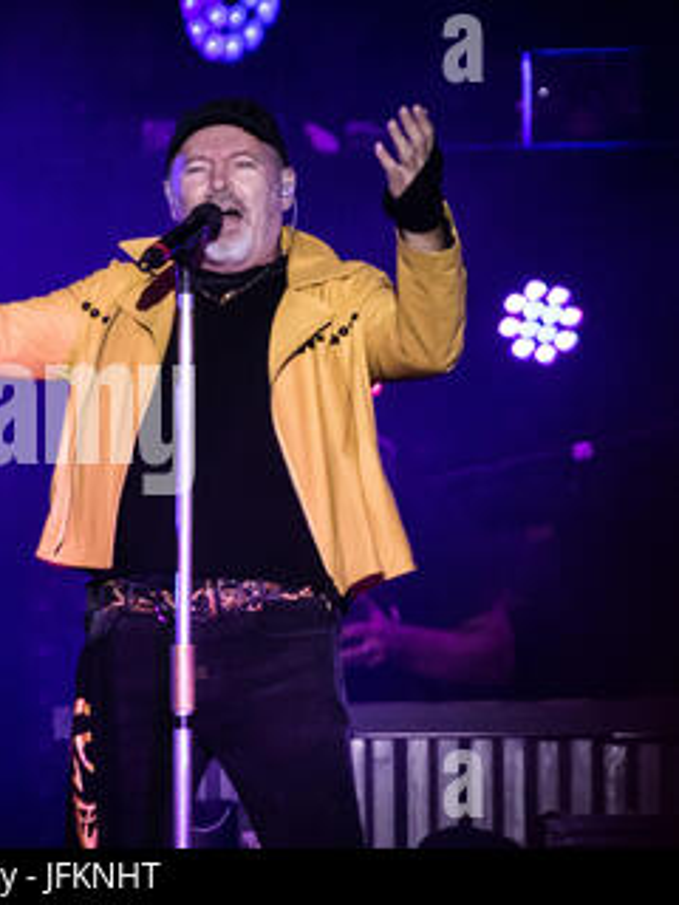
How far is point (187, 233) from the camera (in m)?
5.316
